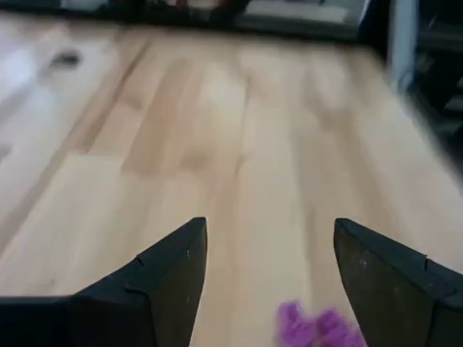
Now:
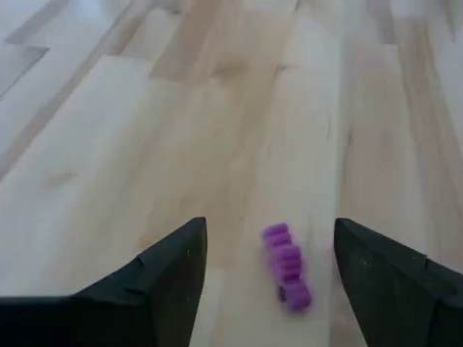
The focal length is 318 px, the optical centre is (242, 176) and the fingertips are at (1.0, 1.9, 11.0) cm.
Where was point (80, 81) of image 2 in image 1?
[51, 179]
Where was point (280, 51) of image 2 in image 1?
[240, 142]
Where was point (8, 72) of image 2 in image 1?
out of view
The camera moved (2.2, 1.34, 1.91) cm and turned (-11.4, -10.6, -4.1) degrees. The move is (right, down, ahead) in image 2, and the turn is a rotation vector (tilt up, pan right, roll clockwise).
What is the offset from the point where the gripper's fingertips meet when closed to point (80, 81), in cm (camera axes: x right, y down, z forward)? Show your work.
Match in image 1: (51, 179)
Lens distortion: small
Corrected for the turn = (51, 179) rotated by (11.4, 10.6, 4.1) degrees = (123, 107)
Parallax in x = 123 - 80 = 43 px
Pixels from centre = 123 - 242 = -119 px
Depth = (focal length · move right - pixels from centre · move ahead) / parallax = (318 · 2.2 - (-119) · 1.91) / 43 = (699.6 - (-227.29)) / 43 = 926.89 / 43 = 21.6 cm
Right of the camera = (x - centre x) · depth / focal length = (80 - 242) · 21.6 / 318 = -11.0 cm
Down from the camera = (y - centre y) · depth / focal length = (81 - 176) · 21.6 / 318 = -6.5 cm
From the fingertips = (right, down, depth) - fingertips = (-11.0, -6.5, 21.6) - (1.0, 1.9, 11.0) = (-12.0, -8.4, 10.6) cm
Is that point where the fingertips would close? no
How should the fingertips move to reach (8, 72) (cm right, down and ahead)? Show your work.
Match in image 1: out of view, so can't triangulate
Depth by eye ≈ 22.6 cm
Right of the camera ≈ -16.9 cm
Down from the camera ≈ -7.5 cm
From the fingertips = (right, down, depth) - fingertips = (-16.9, -7.5, 22.6) - (1.0, 1.9, 11.0) = (-17.9, -9.4, 11.6) cm
Is that point where the fingertips would close? no
